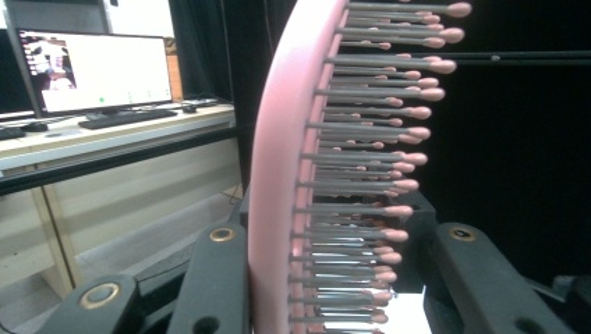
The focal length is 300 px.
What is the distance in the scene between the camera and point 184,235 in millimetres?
1820

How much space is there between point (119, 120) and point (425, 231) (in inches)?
63.98

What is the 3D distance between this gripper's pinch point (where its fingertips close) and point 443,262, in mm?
55

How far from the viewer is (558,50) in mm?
821

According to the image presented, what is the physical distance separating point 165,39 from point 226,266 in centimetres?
187.8

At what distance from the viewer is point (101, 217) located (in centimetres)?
132.1

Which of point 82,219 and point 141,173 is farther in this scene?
point 141,173

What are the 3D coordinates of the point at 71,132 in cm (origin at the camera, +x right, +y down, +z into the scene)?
(-91.5, -14.0, 122.4)

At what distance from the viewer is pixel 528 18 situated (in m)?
0.84

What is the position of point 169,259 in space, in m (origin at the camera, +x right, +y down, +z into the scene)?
(-0.698, 0.510, 1.659)

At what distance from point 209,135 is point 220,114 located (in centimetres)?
53.2

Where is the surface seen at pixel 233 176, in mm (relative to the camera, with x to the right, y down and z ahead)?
(-395, 56, 1913)

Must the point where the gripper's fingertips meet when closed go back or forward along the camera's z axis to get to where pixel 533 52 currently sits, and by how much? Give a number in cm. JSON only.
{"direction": "forward", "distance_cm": 73.6}

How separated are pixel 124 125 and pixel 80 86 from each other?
1.019 feet

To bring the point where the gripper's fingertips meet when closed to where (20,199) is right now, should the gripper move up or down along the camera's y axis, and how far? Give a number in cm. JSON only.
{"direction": "down", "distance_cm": 10.9}

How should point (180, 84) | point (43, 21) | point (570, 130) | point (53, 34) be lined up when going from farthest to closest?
point (43, 21) > point (180, 84) > point (53, 34) > point (570, 130)

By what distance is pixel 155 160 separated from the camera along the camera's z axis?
1.46m

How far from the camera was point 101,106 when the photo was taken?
1.49 m

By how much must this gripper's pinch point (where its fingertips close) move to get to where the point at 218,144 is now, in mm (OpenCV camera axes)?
(-460, -141, 1634)

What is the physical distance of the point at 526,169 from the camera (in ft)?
3.00

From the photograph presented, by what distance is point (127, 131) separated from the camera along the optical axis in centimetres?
128.4

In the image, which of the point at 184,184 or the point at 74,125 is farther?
the point at 184,184

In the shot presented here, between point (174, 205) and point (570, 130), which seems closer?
point (570, 130)

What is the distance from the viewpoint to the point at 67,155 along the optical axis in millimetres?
1115

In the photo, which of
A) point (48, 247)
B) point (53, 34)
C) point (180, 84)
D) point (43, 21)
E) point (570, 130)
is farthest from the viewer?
point (43, 21)

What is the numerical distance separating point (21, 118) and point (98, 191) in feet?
1.51

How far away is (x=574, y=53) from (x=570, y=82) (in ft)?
0.25
